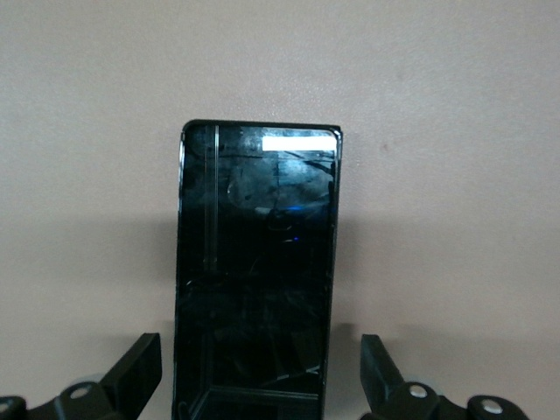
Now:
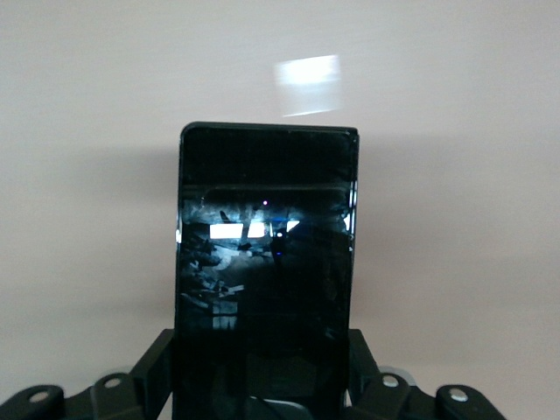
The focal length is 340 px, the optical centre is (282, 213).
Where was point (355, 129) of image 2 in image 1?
moved
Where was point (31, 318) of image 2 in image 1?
[469, 210]
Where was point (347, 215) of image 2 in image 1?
moved
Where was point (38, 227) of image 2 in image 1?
[527, 64]
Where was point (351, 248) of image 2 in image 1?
moved
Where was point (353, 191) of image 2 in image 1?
moved
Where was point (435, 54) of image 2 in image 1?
out of view
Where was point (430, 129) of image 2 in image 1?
out of view
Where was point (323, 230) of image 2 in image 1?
moved
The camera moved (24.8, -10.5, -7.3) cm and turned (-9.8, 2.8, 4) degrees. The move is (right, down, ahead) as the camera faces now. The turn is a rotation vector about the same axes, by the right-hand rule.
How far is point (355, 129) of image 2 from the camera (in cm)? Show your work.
Same point in image 1: it moved, so can't triangulate
Depth ≈ 12.8 cm
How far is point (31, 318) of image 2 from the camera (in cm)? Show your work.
Same point in image 1: (469, 210)
Lens distortion: small
Corrected for the turn = (469, 210) rotated by (9.8, -2.8, -4) degrees = (449, 140)
Shift in x = 449 - 31 = 418 px
Pixels from centre = 449 - 282 = 167 px
Depth = (focal length * move right - pixels from centre * move ahead) / shift = (340 * 24.8 - 167 * (-7.3)) / 418 = (8432 - (-1219.1)) / 418 = 9651.1 / 418 = 23.1 cm
